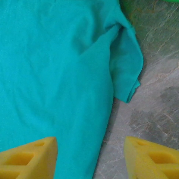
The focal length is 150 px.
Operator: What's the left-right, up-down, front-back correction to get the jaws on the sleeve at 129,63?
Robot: 4.8 cm to the right, then 2.2 cm up, then 10.3 cm forward.
